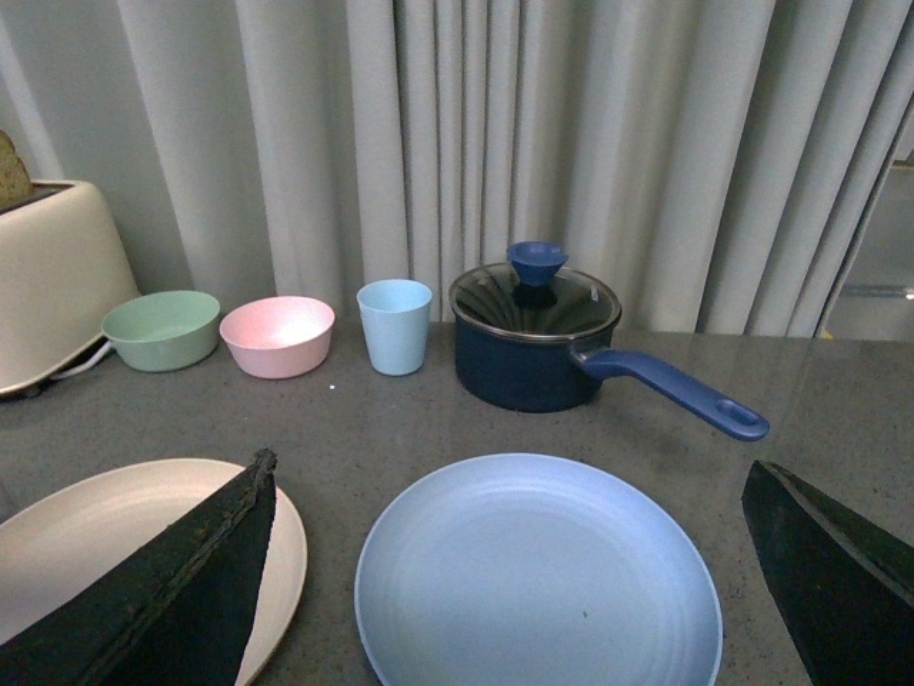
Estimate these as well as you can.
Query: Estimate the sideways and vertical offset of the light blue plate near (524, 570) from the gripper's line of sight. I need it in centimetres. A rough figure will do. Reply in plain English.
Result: It needs 4 centimeters right and 26 centimeters down.
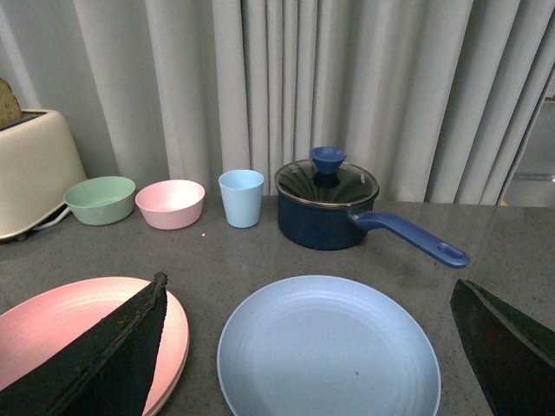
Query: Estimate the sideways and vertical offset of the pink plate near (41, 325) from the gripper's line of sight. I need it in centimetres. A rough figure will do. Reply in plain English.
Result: It needs 28 centimeters left and 24 centimeters down.
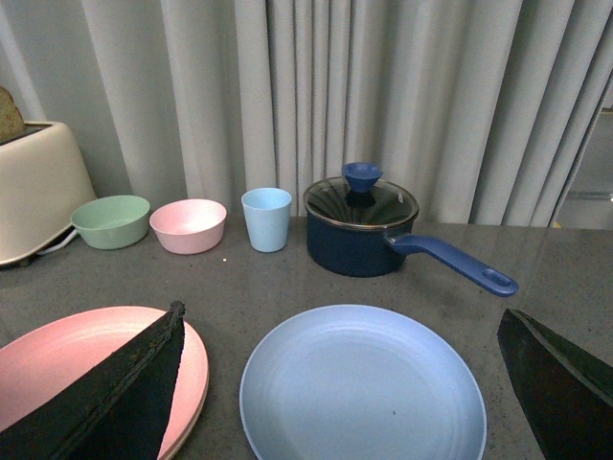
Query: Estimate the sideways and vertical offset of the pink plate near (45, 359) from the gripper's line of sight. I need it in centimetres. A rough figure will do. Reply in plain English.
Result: It needs 28 centimeters left and 24 centimeters down.
